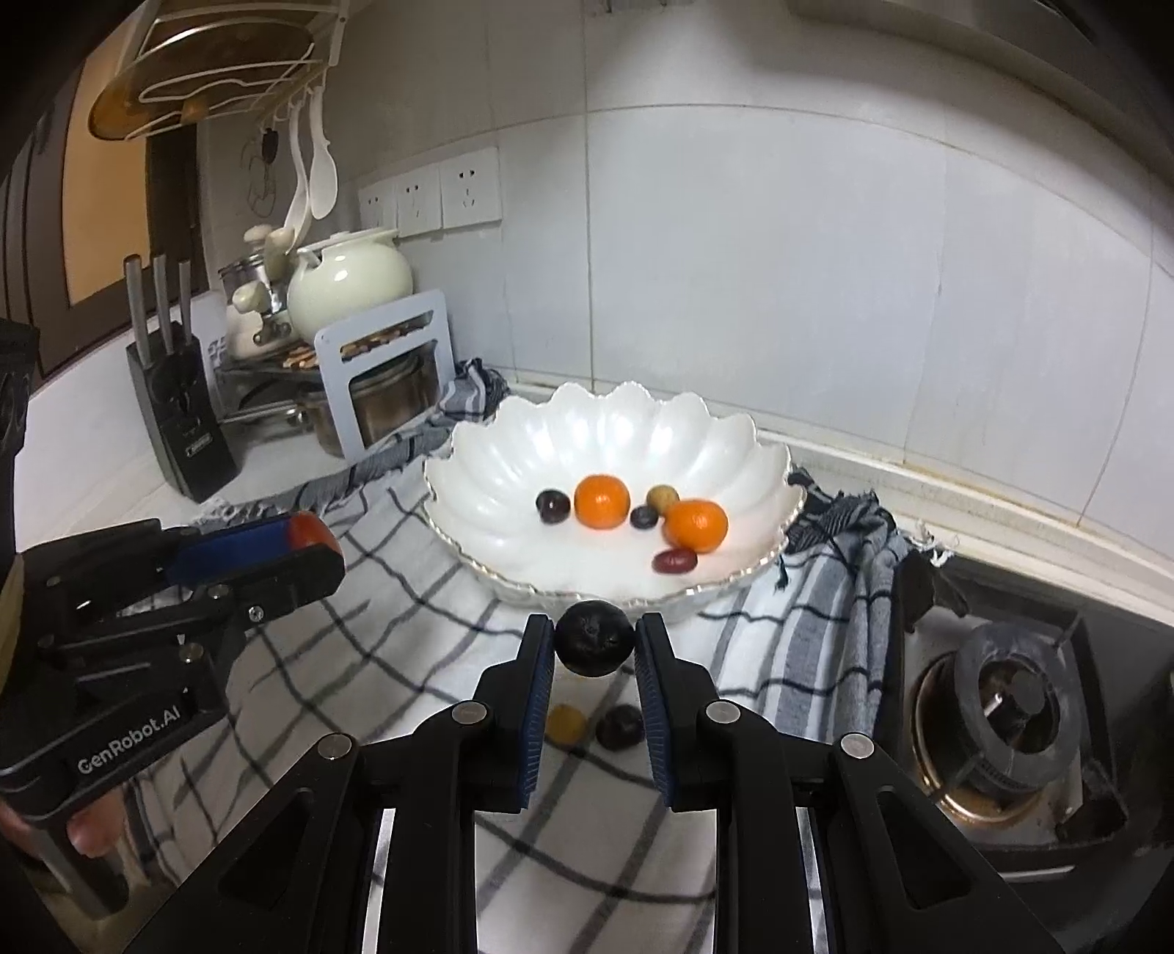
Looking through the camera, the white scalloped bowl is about 17 inches away.
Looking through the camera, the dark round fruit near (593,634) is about 5 inches away.
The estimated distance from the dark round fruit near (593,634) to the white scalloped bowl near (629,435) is 13 inches.
